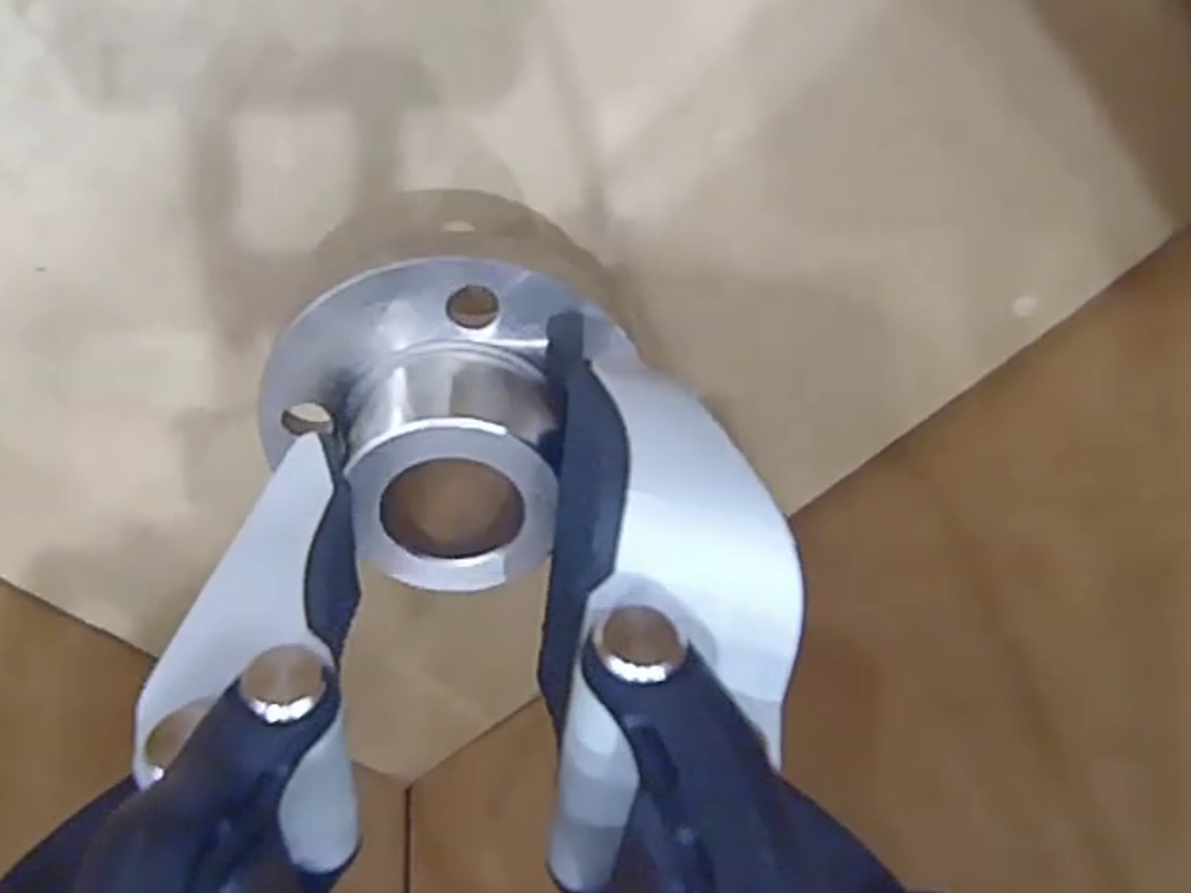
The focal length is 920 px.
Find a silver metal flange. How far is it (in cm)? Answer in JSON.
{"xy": [424, 359], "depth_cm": 13.0}
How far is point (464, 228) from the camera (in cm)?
14.6
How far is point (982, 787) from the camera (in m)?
0.127
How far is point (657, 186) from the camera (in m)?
0.143
